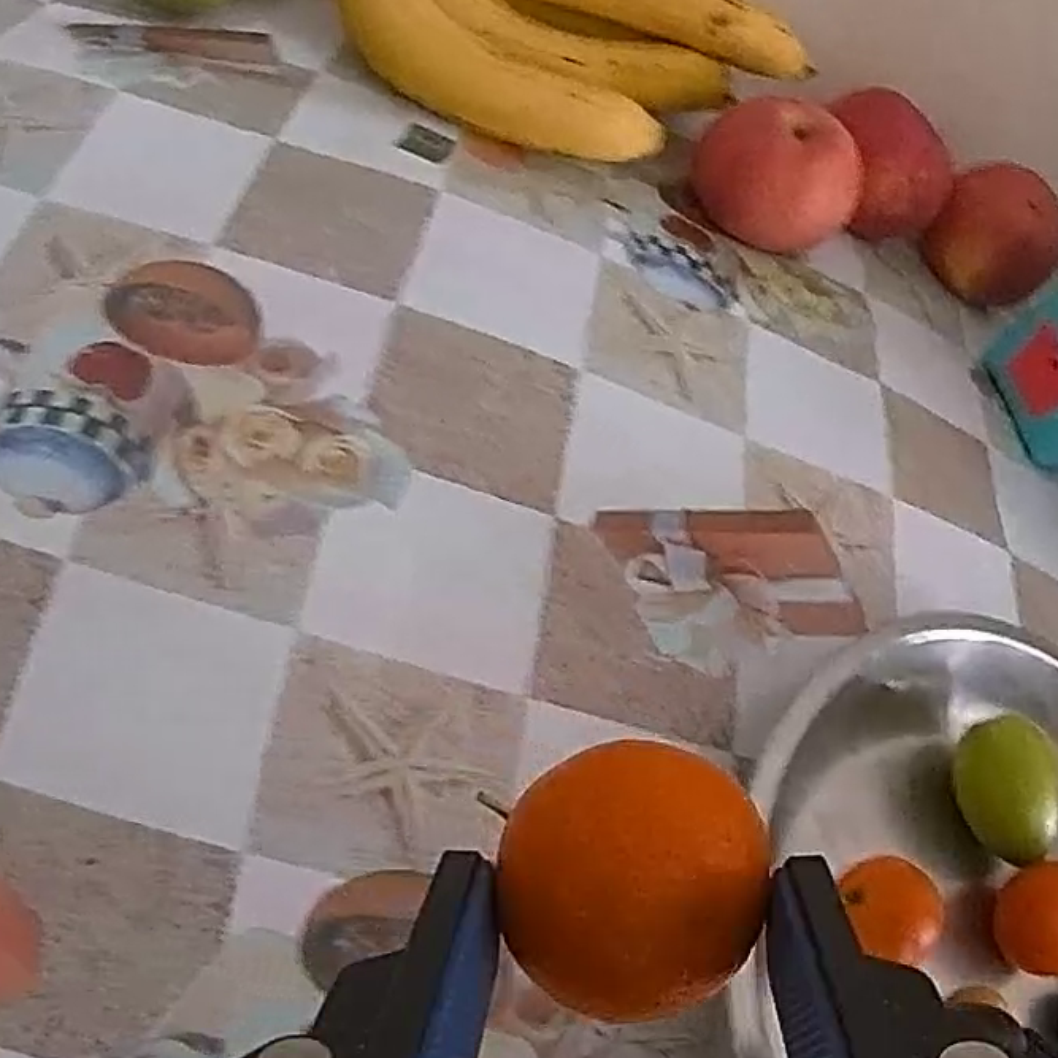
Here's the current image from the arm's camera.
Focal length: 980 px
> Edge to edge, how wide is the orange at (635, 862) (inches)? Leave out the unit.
1.3
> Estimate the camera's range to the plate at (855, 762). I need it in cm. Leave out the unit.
30.9
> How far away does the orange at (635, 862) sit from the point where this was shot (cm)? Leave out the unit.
10.8
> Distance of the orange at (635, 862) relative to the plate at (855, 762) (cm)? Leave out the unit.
21.6
